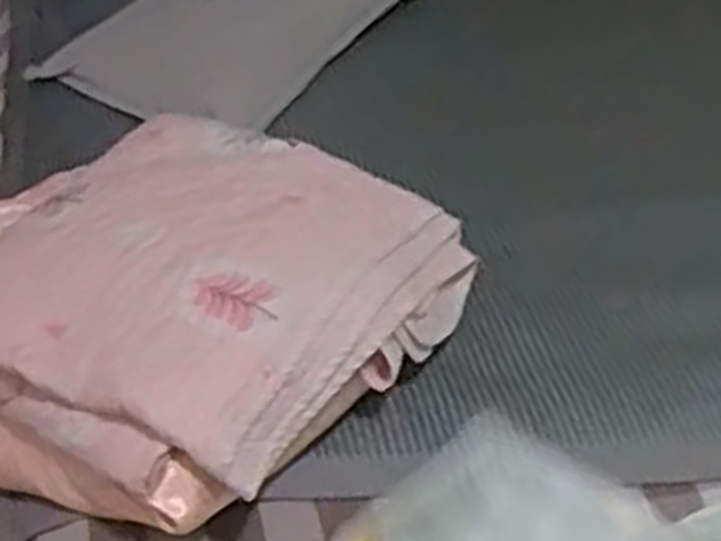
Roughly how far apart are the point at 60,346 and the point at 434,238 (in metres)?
0.465

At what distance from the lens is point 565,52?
6.453 ft

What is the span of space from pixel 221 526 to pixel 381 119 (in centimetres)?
94.6

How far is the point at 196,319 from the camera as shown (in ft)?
3.719

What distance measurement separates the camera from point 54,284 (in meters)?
1.188

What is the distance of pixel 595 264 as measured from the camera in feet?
5.062

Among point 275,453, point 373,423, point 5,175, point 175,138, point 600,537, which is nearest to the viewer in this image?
point 600,537

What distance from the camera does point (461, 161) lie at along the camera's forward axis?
1.867 m

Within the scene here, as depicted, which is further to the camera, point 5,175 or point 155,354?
point 5,175

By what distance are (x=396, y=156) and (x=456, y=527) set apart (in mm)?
1142

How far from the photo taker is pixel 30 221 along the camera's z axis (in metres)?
1.303

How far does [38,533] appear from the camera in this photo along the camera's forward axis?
1.111 meters

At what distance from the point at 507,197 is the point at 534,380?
0.594 m

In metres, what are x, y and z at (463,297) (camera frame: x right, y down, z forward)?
(0.120, 0.033, 1.363)

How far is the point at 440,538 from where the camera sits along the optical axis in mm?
772

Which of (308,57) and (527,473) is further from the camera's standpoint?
(308,57)

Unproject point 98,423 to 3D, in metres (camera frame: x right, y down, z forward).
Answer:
(-0.265, 0.155, 1.075)

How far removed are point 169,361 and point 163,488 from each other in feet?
0.450

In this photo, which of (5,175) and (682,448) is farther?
(5,175)

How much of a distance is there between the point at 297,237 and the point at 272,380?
0.176m

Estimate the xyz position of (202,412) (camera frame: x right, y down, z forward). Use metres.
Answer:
(-0.156, 0.141, 1.065)

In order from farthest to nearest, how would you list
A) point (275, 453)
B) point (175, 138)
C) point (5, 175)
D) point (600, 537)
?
1. point (5, 175)
2. point (175, 138)
3. point (275, 453)
4. point (600, 537)

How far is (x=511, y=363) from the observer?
4.310ft
